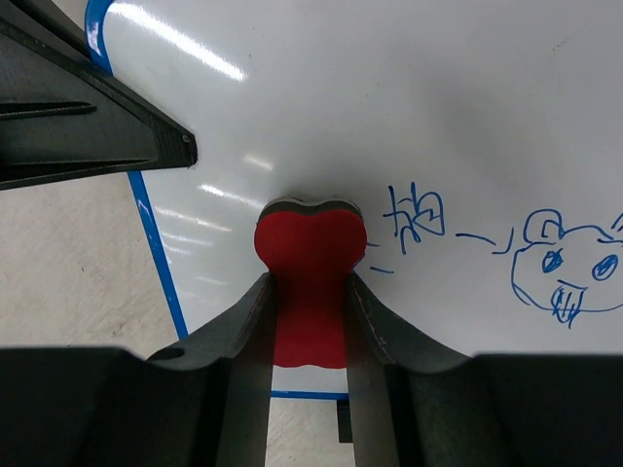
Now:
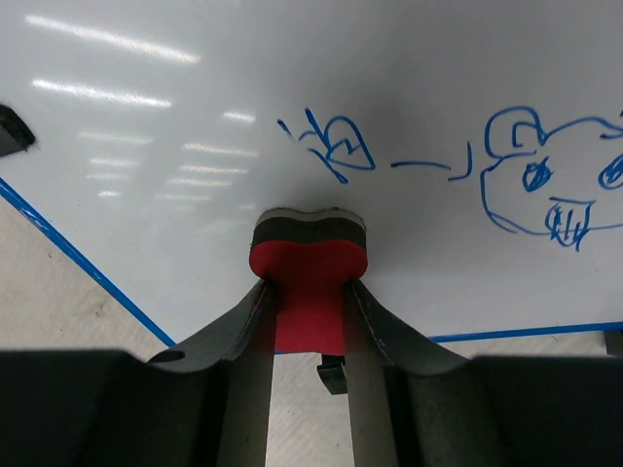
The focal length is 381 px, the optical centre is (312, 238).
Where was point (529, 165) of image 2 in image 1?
[548, 252]
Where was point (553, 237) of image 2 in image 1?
[554, 313]
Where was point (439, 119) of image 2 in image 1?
[497, 207]
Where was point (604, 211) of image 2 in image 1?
[592, 297]
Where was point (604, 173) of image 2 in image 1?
[596, 267]
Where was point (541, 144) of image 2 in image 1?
[560, 238]
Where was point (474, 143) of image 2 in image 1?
[516, 229]
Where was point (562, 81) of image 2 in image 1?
[579, 198]
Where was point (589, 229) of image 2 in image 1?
[580, 310]
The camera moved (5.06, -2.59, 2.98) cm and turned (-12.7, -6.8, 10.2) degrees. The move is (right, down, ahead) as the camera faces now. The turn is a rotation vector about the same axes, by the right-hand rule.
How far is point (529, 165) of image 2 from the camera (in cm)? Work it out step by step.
Match in image 1: (548, 252)
Lens distortion: small
Without the rotation = (548, 252) rotated by (12.7, 6.8, -10.2) degrees = (615, 112)
Disparity in x = 615 − 529 = 86 px
Pixels from centre = 615 − 312 = 303 px
Depth = (focal length × move right − pixels from centre × move ahead) / disparity = (381 × 5.06 − 303 × 2.98) / 86 = (1927.86 − 902.94) / 86 = 1024.92 / 86 = 11.9 cm
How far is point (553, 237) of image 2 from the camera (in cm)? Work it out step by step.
Match in image 1: (554, 313)
Lens distortion: small
Without the rotation = (554, 313) rotated by (12.7, 6.8, -10.2) degrees = (624, 179)
Disparity in x = 624 − 553 = 71 px
Pixels from centre = 624 − 312 = 312 px
Depth = (focal length × move right − pixels from centre × move ahead) / disparity = (381 × 5.06 − 312 × 2.98) / 71 = (1927.86 − 929.76) / 71 = 998.1 / 71 = 14.1 cm
